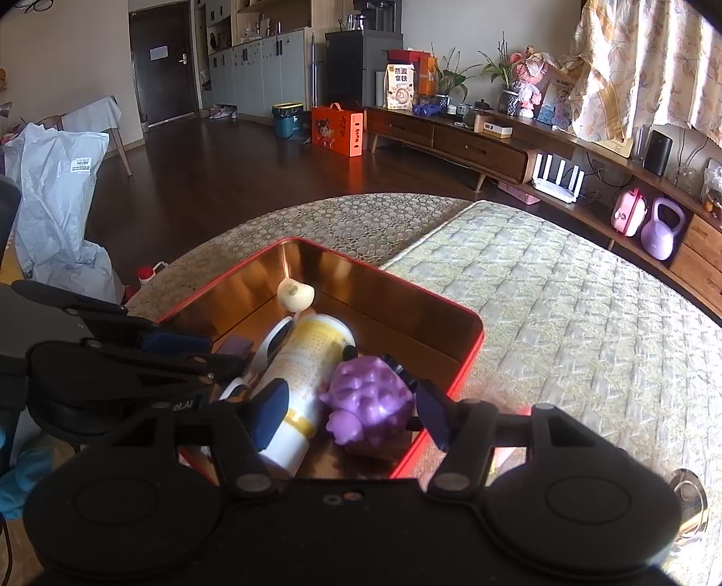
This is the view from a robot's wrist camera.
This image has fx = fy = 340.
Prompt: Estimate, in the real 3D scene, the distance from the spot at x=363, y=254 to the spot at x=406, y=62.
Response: 206.4 cm

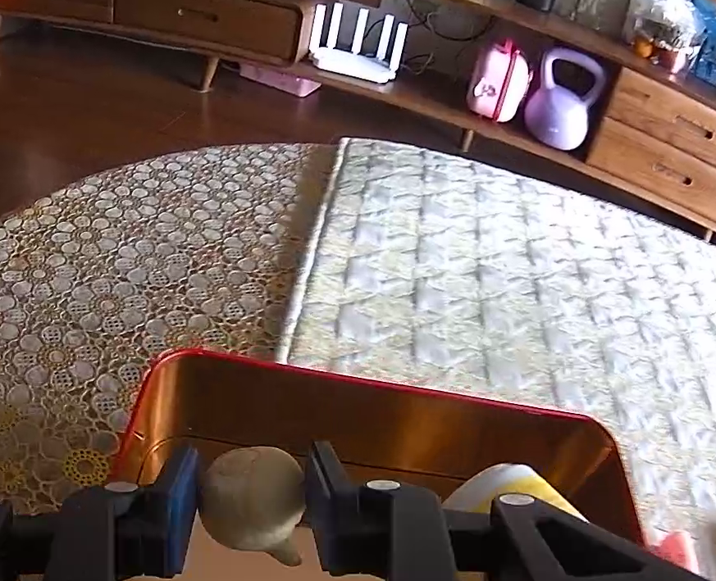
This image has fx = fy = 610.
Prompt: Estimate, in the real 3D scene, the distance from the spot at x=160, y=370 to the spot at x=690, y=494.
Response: 29.0 cm

